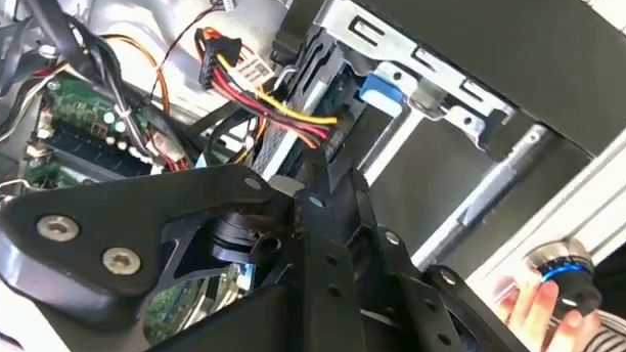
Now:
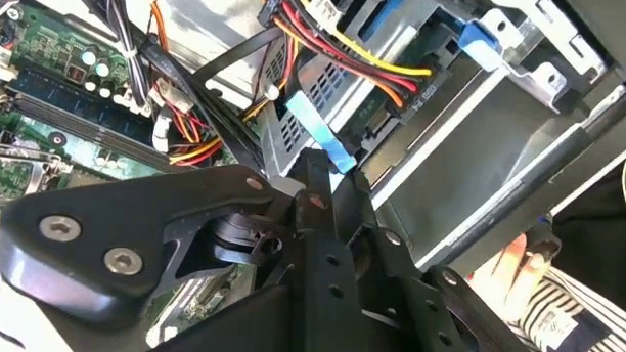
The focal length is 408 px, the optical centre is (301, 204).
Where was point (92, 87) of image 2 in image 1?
[112, 141]
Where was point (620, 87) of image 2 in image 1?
[537, 127]
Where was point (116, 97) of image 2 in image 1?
[131, 149]
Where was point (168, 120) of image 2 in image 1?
[161, 167]
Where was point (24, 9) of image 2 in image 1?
[61, 81]
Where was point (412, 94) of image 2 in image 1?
[323, 141]
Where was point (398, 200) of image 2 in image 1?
hidden
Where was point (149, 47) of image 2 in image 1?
[144, 107]
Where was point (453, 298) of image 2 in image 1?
on the gripper
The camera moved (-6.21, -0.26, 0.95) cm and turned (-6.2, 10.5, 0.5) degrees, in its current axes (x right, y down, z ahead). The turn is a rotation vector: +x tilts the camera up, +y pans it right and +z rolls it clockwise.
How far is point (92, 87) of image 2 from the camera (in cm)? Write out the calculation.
Match in image 1: (112, 141)
Lens distortion: small
With the camera's turn undone = (112, 141) rotated by (6.2, -10.5, -0.5) degrees = (4, 87)
Disparity in x = 4 - 92 = -88 px
Pixels from centre = 4 - 301 = -297 px
Depth = (focal length * move right - pixels from centre * move ahead) / disparity = (408 * (-6.21) - (-297) * 0.95) / (-88) = (-2533.68 - (-282.15)) / (-88) = -2251.53 / (-88) = 25.6 cm
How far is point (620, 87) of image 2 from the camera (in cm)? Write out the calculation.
Match in image 1: (537, 127)
Lens distortion: small
With the camera's turn undone = (537, 127) rotated by (6.2, -10.5, -0.5) degrees = (450, 87)
Disparity in x = 450 - 620 = -170 px
Pixels from centre = 450 - 301 = 149 px
Depth = (focal length * move right - pixels from centre * move ahead) / disparity = (408 * (-6.21) - 149 * 0.95) / (-170) = (-2533.68 - 141.55) / (-170) = -2675.23 / (-170) = 15.7 cm
